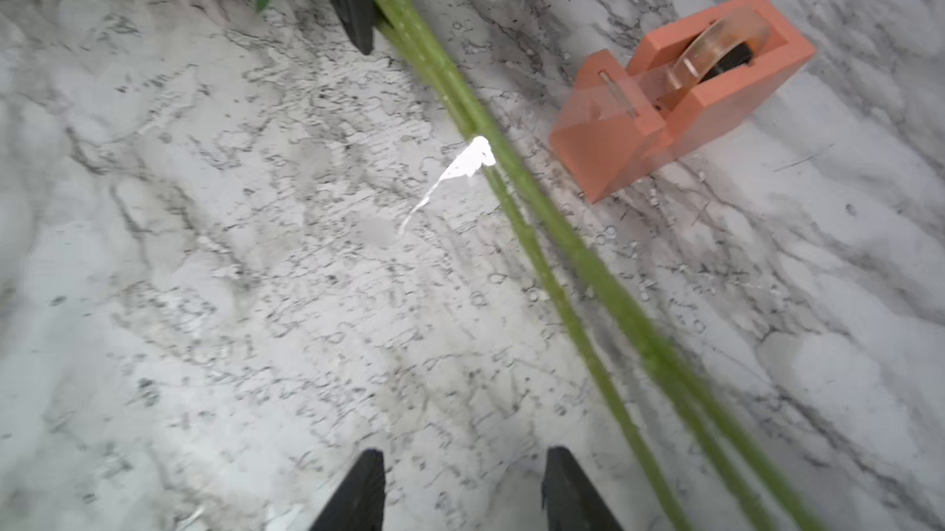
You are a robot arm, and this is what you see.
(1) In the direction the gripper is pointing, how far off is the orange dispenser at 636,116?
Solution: Around 11.9 cm forward.
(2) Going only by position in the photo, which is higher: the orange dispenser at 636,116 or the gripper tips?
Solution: In the photo, the orange dispenser at 636,116 appears higher than the gripper tips.
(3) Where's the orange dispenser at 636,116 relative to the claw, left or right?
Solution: The orange dispenser at 636,116? right.
